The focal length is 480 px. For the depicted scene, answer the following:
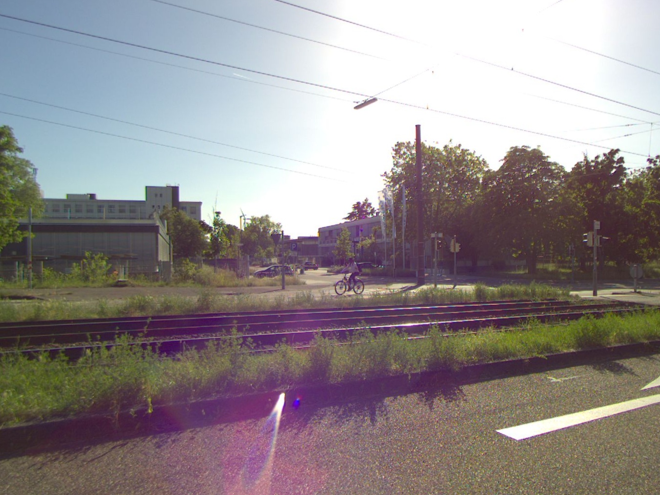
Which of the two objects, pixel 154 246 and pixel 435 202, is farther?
pixel 435 202

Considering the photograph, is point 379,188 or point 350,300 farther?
point 379,188

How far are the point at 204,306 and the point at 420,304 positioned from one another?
629cm

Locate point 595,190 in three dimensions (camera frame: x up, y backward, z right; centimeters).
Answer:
(563, -4843, 2721)

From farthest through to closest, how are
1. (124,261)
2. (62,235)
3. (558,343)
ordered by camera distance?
1. (62,235)
2. (124,261)
3. (558,343)

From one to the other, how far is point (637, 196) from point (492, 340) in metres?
56.7

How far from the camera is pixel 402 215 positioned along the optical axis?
54.6 m

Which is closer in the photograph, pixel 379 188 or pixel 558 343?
pixel 558 343

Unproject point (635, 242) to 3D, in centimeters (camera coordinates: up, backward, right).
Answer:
(56, -5672, 3678)

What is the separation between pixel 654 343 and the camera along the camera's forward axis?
8.06 metres

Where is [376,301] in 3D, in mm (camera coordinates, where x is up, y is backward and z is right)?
(-1596, -14751, 1435)

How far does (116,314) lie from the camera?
11167 mm

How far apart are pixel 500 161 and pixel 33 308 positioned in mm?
47533

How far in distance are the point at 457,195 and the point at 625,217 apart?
68.1 ft

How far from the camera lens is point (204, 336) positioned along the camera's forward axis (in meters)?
8.35

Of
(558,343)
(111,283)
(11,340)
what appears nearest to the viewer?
(558,343)

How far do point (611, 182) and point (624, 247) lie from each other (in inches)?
455

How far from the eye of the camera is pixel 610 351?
7395 mm

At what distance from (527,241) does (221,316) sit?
128ft

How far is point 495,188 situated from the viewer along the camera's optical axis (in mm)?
49834

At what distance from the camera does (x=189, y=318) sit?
11219mm

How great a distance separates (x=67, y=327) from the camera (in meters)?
9.97

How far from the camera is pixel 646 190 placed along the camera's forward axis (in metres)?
54.6
